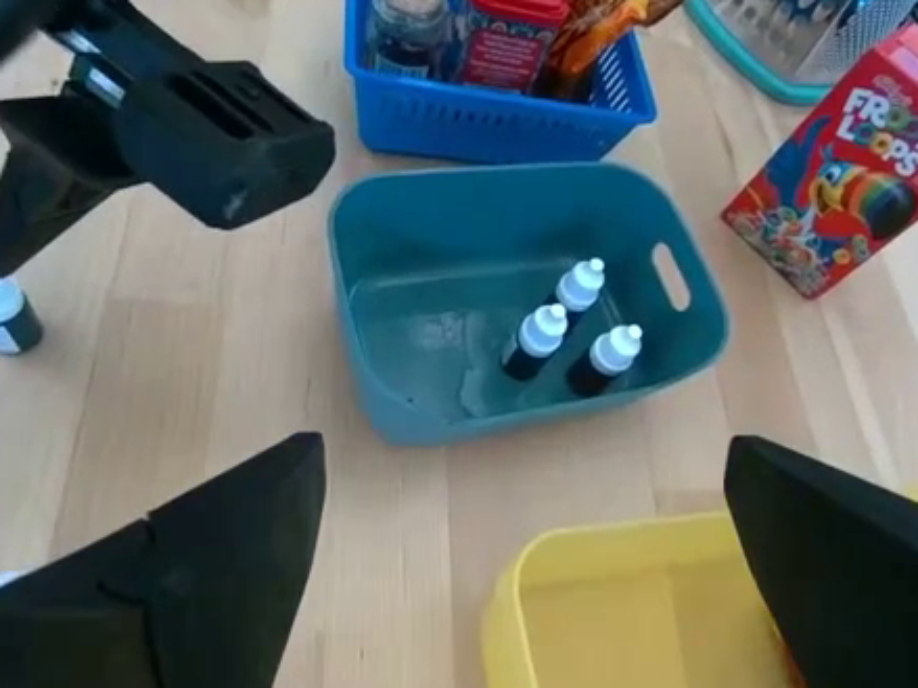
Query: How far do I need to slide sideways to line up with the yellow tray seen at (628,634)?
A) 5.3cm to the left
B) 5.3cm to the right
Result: B
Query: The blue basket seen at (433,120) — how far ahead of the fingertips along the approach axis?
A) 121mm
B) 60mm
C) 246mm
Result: C
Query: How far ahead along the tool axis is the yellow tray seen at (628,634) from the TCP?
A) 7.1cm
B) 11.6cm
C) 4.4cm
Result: B
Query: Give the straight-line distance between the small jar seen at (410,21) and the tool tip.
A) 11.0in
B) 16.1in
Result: A
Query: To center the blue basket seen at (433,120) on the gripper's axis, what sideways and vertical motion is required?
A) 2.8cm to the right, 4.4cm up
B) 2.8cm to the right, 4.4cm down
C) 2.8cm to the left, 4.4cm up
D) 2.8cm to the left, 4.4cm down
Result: C
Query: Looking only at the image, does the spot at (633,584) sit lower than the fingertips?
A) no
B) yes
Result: B
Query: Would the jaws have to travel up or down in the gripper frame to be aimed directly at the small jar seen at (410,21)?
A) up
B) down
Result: A
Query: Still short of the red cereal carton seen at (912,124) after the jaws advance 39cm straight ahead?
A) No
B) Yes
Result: A
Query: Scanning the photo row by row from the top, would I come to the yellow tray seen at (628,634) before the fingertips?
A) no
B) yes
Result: A
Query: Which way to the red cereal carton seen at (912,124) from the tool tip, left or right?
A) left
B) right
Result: B
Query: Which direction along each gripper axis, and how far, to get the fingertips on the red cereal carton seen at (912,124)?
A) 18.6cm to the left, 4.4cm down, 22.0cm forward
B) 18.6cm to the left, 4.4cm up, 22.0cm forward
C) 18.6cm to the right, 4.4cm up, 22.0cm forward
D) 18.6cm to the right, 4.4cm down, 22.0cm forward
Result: C
